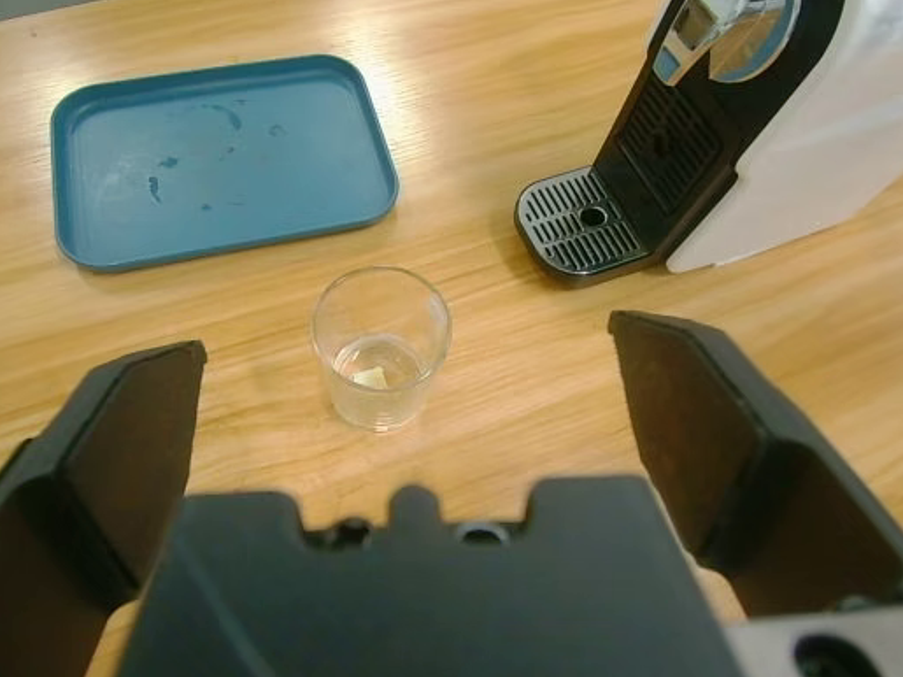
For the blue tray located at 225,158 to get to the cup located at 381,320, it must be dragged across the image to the right.
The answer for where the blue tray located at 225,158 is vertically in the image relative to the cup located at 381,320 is up.
